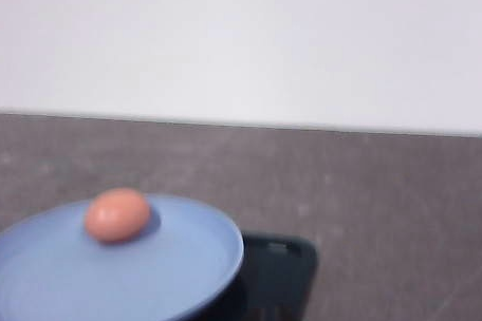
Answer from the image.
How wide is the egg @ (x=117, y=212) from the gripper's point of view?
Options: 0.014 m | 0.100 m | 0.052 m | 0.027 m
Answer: 0.052 m
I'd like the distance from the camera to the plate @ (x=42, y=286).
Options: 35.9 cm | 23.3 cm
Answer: 35.9 cm
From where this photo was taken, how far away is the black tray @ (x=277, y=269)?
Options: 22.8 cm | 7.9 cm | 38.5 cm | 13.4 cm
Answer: 38.5 cm
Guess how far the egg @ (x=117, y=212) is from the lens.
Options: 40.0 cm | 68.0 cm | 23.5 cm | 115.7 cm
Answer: 40.0 cm
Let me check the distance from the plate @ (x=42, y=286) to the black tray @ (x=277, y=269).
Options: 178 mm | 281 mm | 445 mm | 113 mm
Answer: 178 mm
